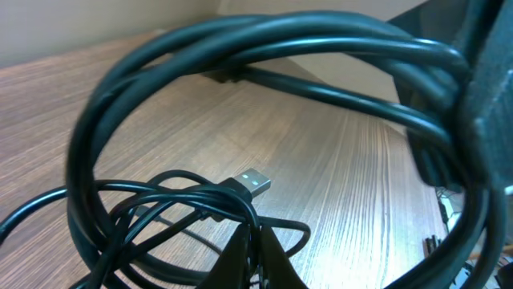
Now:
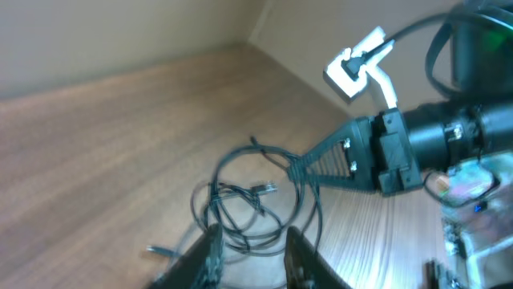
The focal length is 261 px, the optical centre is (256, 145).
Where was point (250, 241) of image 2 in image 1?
hidden
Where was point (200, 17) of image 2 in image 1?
out of view
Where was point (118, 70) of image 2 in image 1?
[54, 48]
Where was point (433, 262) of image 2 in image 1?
[433, 234]
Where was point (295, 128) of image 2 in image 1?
[276, 104]
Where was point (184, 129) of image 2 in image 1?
[146, 114]
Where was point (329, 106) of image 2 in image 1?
[310, 77]
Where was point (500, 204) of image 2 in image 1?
hidden
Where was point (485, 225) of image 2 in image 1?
hidden
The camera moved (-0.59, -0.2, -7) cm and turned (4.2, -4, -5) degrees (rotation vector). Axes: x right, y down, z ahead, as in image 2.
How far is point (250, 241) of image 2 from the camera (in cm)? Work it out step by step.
Same point in image 1: hidden, so can't triangulate
Depth by eye ≈ 39.7 cm
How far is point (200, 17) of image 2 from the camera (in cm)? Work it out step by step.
Same point in image 1: out of view, so can't triangulate
Depth by eye ≈ 64.1 cm
